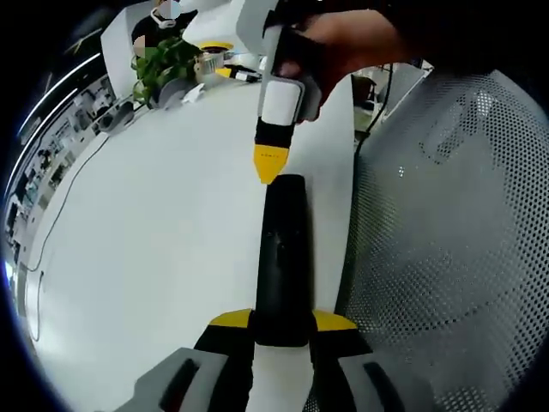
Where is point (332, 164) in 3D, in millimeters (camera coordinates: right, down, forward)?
(59, -66, 207)

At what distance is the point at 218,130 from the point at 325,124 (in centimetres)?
18.0

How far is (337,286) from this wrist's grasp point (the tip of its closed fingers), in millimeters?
45

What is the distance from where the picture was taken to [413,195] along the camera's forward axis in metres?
0.119

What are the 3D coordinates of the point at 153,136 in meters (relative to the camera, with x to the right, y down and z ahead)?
(-0.285, -0.180, 0.290)

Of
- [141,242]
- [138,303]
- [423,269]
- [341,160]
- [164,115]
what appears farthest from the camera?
[164,115]

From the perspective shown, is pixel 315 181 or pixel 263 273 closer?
pixel 263 273

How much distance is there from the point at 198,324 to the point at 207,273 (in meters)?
0.046

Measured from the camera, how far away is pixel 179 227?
166 millimetres

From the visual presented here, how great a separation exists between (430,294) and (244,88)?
551mm

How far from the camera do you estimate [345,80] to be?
0.465 metres

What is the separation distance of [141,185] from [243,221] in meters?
0.185

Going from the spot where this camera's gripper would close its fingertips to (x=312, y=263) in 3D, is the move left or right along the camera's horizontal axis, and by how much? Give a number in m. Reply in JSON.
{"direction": "right", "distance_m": 0.026}

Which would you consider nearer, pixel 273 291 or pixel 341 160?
pixel 273 291

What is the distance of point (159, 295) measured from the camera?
0.420ft

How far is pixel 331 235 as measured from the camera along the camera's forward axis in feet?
0.515

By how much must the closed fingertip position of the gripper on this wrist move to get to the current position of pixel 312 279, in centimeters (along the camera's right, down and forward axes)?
(2.6, -0.3, 1.2)

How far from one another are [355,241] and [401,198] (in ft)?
0.191

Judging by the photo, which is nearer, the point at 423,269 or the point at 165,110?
the point at 423,269

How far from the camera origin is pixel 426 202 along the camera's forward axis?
4.08 inches

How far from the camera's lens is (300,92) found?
91mm

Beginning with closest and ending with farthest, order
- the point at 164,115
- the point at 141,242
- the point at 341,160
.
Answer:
the point at 141,242, the point at 341,160, the point at 164,115

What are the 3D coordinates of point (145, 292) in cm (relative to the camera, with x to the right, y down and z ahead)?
(-13.5, 7.1, 12.8)

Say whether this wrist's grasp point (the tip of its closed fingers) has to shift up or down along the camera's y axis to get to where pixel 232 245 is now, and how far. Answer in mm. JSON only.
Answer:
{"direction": "up", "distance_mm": 28}

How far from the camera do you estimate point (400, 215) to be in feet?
0.420

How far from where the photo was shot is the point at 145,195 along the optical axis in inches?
7.68
